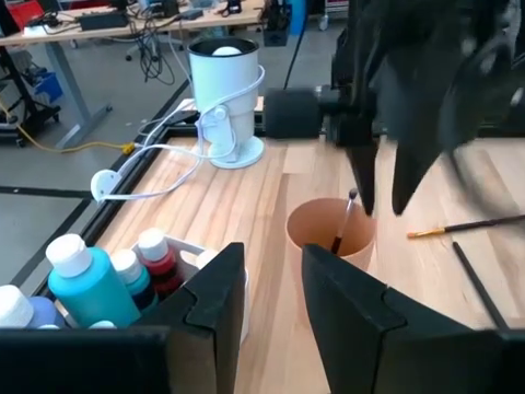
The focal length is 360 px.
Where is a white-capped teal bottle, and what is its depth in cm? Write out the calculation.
Location: (90, 290)
Endpoints: (59, 238), (106, 319)
Span in pixels = √((106 - 59)² + (319 - 238)²) = 94 px
Real span ≈ 7.8 cm
Depth = focal length × real span / span in pixels = 360 × 7.8 / 94 = 29.9 cm
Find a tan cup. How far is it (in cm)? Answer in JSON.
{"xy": [316, 219], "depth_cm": 32.7}
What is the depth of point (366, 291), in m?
0.072
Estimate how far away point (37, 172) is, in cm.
237.1
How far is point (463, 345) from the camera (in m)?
0.039
